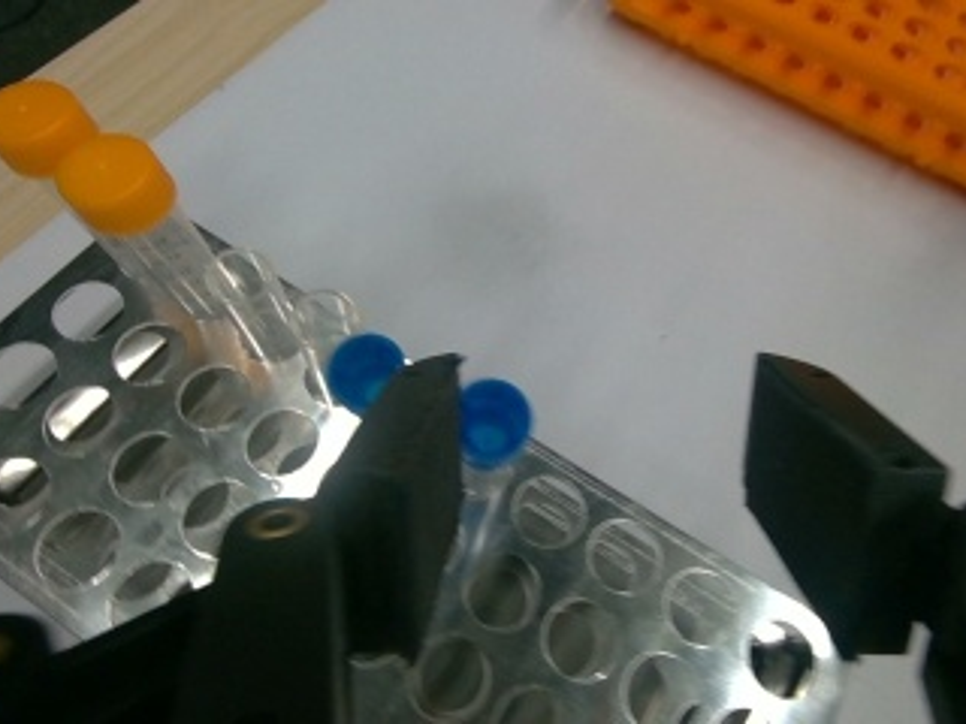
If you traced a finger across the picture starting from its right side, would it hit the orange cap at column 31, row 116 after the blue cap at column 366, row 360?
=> Yes
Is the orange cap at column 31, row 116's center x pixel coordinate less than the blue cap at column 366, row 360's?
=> Yes
